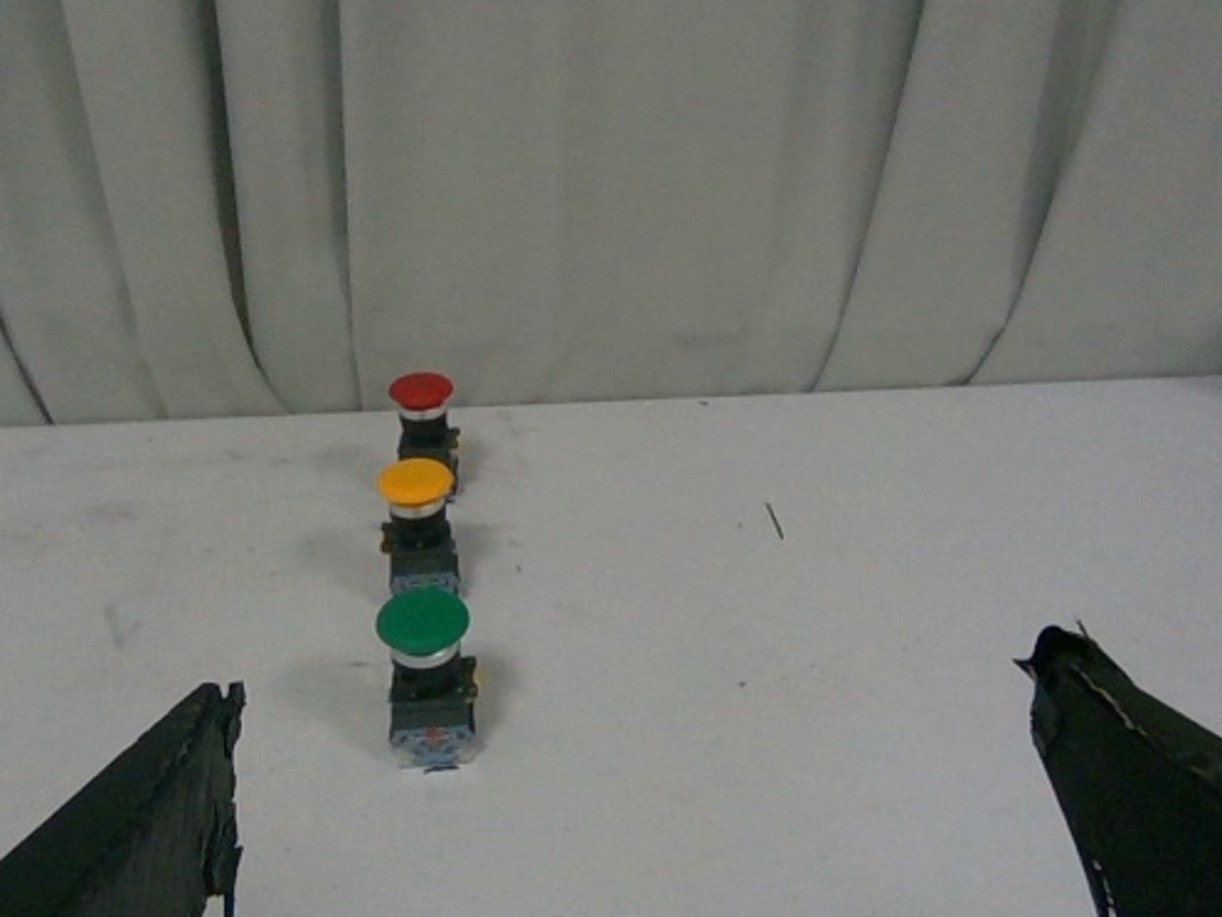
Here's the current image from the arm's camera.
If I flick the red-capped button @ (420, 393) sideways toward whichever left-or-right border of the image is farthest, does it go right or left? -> right
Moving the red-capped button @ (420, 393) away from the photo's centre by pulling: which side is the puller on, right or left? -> left
